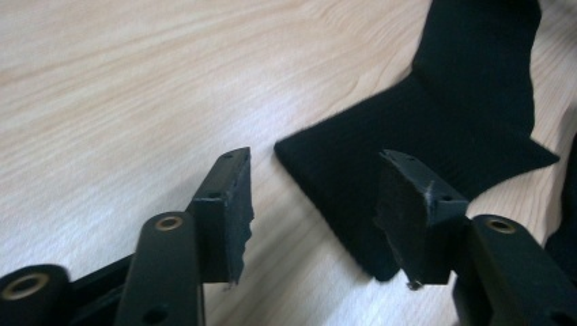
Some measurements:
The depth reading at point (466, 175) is 15.0 cm.
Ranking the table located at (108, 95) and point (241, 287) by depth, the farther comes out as the table located at (108, 95).
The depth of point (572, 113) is 20.0 cm.
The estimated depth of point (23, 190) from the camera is 10.8 cm.
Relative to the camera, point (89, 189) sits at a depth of 11.3 cm.
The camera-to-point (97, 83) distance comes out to 13.3 cm.
